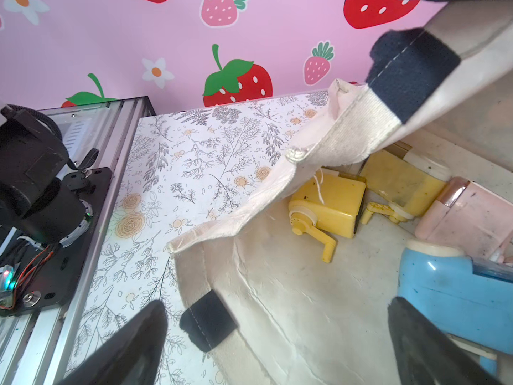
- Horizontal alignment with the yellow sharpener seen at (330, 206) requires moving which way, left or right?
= right
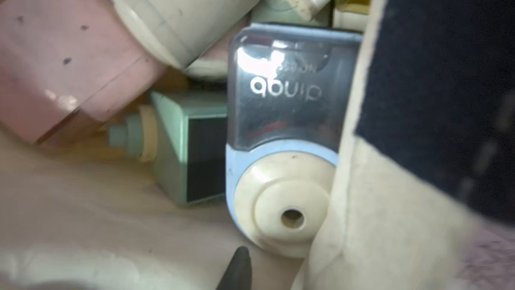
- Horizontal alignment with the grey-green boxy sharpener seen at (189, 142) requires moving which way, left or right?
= left
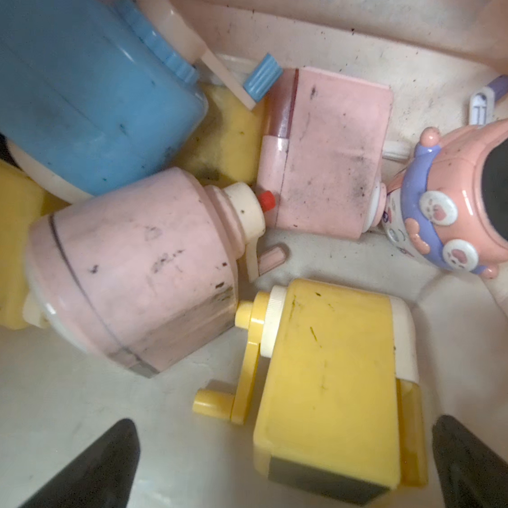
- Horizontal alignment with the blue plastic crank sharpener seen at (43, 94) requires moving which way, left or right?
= left
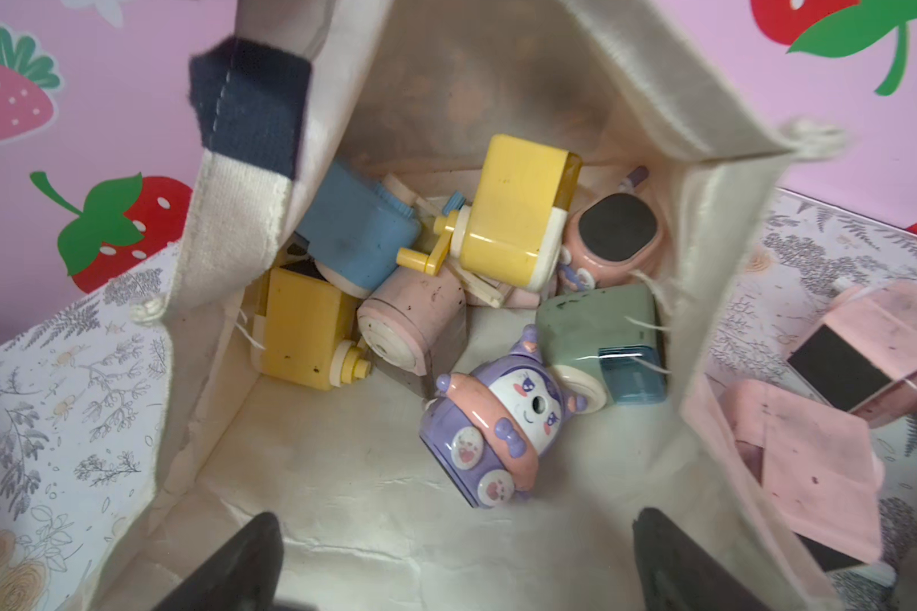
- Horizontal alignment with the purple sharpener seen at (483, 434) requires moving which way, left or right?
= right
